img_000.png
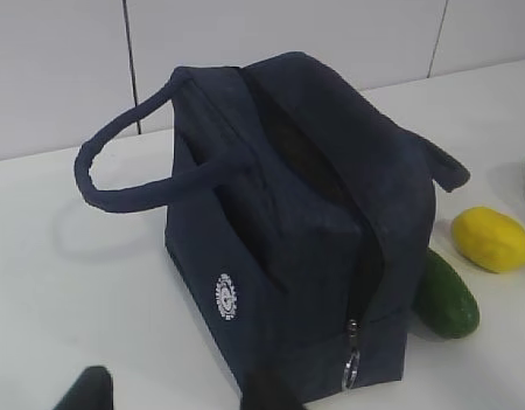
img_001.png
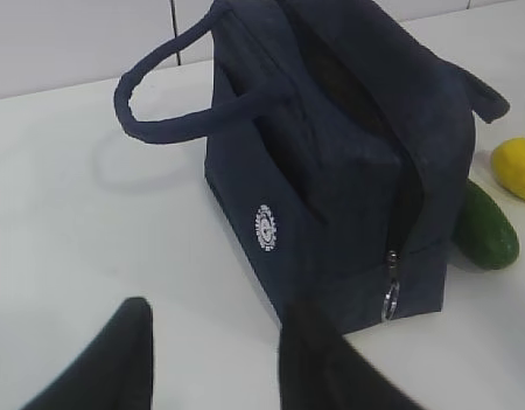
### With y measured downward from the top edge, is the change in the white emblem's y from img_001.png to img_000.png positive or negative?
Positive

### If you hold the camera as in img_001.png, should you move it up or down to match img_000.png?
Up

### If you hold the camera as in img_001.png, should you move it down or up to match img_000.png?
Up

